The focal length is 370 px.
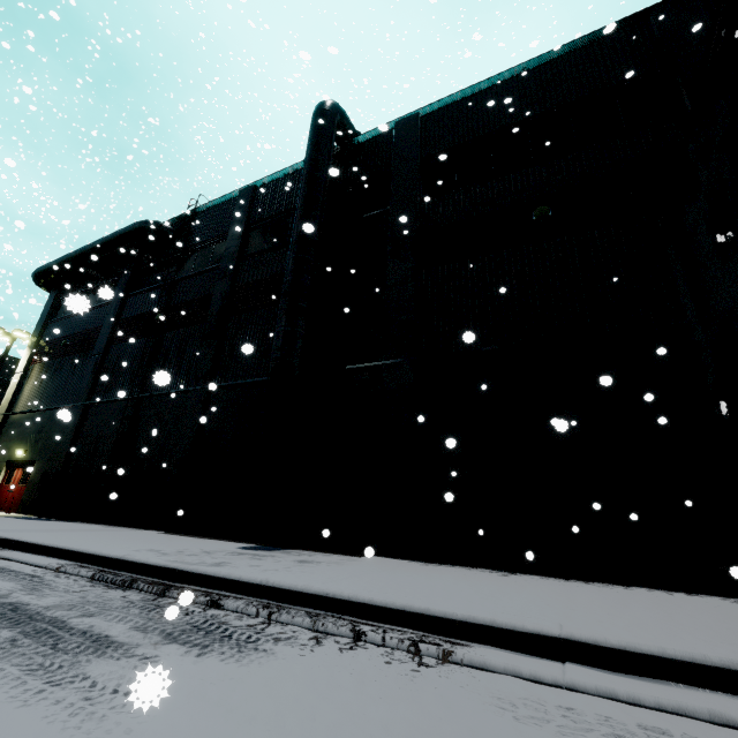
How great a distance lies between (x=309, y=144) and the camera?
42.9ft

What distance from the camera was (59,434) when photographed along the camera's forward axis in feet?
57.2

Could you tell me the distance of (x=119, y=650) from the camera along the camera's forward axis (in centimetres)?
296

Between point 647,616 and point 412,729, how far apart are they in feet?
11.7

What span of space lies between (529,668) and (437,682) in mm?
799

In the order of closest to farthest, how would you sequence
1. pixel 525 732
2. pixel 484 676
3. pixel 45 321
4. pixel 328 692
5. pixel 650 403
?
pixel 525 732 → pixel 328 692 → pixel 484 676 → pixel 650 403 → pixel 45 321

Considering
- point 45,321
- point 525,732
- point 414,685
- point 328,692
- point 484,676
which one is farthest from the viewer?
point 45,321

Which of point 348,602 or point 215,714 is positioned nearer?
point 215,714

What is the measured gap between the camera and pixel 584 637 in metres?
3.14

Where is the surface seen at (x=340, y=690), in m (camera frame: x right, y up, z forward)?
(-0.19, -2.22, 2.55)

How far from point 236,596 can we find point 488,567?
5.29m

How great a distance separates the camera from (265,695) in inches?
94.8

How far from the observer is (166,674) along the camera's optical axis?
1833mm

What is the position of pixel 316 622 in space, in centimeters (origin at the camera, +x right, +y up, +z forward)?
(-54, -261, 381)

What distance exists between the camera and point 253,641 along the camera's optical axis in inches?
133

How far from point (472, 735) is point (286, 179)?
18.3 m

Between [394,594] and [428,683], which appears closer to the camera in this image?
[428,683]

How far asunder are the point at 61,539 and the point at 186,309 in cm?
1049

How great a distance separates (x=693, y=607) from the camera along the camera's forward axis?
489 cm

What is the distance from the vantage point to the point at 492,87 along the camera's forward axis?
12.7 metres

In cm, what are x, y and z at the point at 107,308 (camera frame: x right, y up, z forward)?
(-1402, 325, 1981)

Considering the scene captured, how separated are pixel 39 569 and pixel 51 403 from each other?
16830 mm
